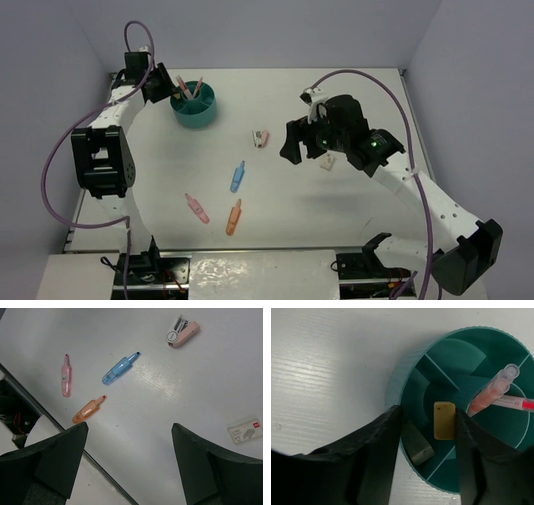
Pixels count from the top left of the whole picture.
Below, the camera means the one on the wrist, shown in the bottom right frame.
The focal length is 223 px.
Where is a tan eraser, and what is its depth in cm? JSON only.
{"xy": [444, 420], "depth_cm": 14.2}
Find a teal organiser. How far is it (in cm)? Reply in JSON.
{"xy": [454, 354], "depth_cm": 25.8}
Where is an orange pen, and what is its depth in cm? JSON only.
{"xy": [495, 388], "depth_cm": 12.4}
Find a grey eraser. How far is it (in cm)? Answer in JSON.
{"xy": [418, 447], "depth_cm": 19.0}
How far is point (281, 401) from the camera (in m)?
0.219
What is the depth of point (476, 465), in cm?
7.0
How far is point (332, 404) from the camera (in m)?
0.237
